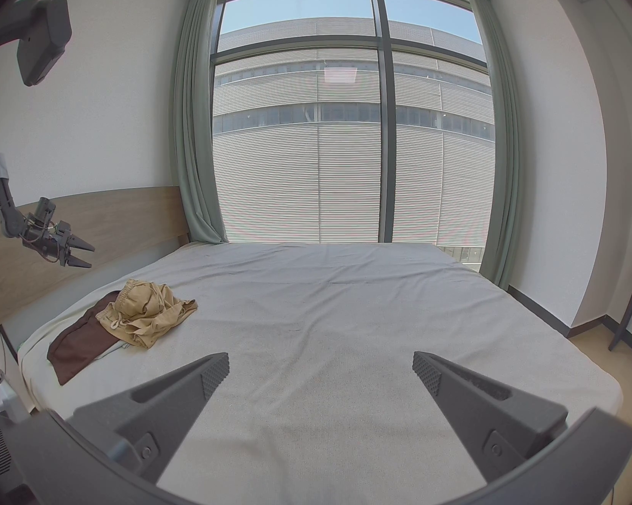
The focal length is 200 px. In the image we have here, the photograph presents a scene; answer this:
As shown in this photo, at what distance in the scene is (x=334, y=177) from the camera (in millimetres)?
1467

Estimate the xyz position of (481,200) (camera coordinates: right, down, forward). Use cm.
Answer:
(136.6, -43.9, 130.7)

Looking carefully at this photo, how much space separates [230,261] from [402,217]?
1.229 meters

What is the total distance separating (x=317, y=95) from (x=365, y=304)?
154.2cm

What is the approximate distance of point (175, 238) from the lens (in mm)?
1357

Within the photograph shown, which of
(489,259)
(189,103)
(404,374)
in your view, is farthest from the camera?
(489,259)

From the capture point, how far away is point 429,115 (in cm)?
119.4

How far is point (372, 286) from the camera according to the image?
0.770 m

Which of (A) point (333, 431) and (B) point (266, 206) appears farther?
(B) point (266, 206)

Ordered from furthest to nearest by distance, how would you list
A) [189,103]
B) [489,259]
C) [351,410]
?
1. [489,259]
2. [189,103]
3. [351,410]

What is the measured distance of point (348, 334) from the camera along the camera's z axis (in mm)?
500

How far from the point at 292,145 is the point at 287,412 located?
157.4cm

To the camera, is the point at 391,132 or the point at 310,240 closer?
the point at 391,132

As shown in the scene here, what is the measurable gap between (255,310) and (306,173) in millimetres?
1164

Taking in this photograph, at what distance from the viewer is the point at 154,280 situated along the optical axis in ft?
2.639

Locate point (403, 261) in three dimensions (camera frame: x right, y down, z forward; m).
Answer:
(0.481, 0.050, 1.039)

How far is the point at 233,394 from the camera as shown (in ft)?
1.078

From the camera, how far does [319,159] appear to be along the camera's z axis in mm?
1433

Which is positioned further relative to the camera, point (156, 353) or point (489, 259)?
point (489, 259)

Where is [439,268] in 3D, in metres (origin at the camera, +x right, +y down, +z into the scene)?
(0.638, 0.084, 0.919)

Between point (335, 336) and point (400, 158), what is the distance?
1.342 metres

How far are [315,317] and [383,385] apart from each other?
0.950ft

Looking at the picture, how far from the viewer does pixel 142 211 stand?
1027 mm
